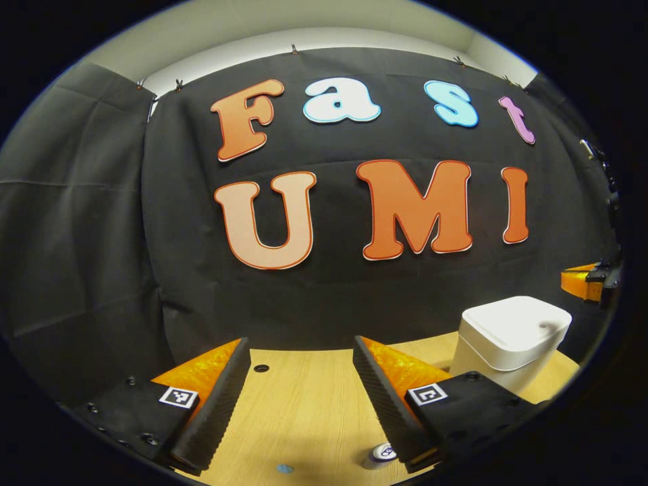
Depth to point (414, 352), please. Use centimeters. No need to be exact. Roughly 56 centimeters
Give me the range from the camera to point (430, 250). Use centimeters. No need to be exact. Roughly 58 centimeters
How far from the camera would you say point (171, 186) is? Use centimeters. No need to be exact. Roughly 52 centimeters
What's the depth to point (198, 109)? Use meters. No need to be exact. Roughly 0.52 meters
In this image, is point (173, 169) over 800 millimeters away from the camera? Nope
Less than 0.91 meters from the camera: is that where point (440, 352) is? Yep
